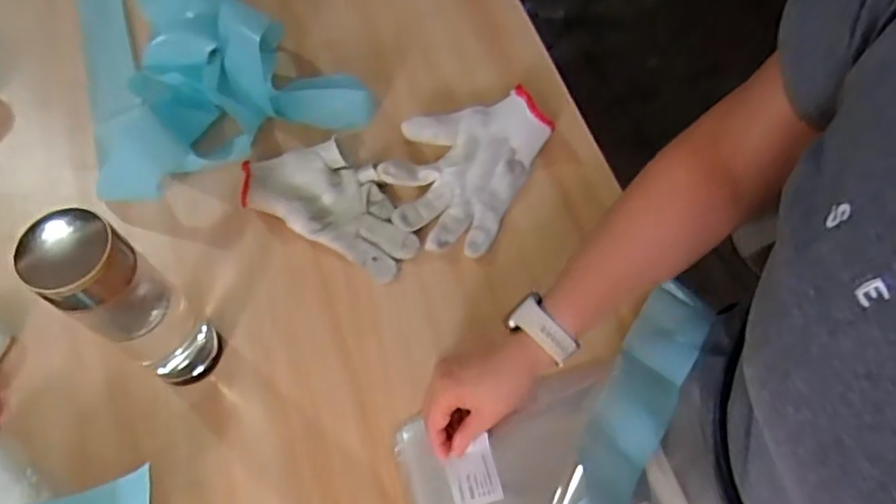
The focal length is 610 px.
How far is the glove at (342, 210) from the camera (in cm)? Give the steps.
Edge pixels: (248, 162), (415, 256)
Real size ~ 18.9 cm
Size in pixels = sqrt((415 - 248)**2 + (256 - 162)**2) = 192 px
Distance = focal length * real size / size in pixels = 610 * 18.9 / 192 = 60.0 cm
